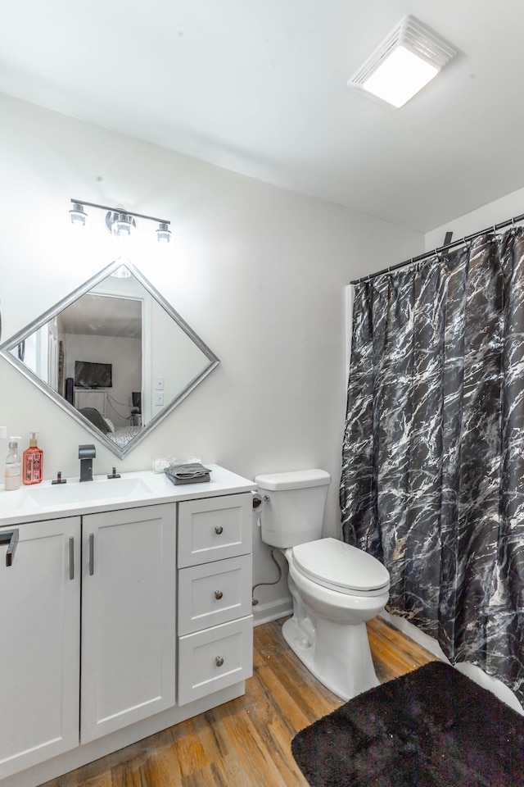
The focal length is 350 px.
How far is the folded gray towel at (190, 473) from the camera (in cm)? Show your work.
Opposite edges: (166, 476), (211, 471)
Real size: about 19.1 cm
Apparent size = sqrt((211 - 166)^2 + (476 - 471)^2) = 45 px
Distance from the camera = focal length * real size / apparent size = 350 * 19.1 / 45 = 148.6 cm
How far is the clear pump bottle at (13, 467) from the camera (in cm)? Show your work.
Opposite edges: (12, 437), (12, 490)
Real size: about 20.8 cm
Apparent size = 490 - 437 = 53 px
Distance from the camera = focal length * real size / apparent size = 350 * 20.8 / 53 = 137.4 cm
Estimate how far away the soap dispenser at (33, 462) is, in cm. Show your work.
Opposite edges: (32, 432), (32, 484)
Real size: about 21.1 cm
Apparent size = 484 - 432 = 52 px
Distance from the camera = focal length * real size / apparent size = 350 * 21.1 / 52 = 142.0 cm
